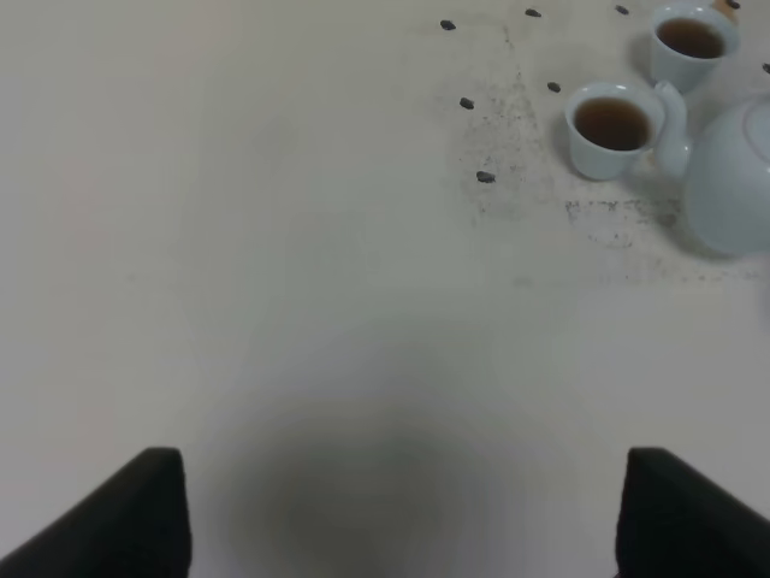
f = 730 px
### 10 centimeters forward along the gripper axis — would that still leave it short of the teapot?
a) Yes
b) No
a

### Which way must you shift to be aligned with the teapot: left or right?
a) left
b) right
b

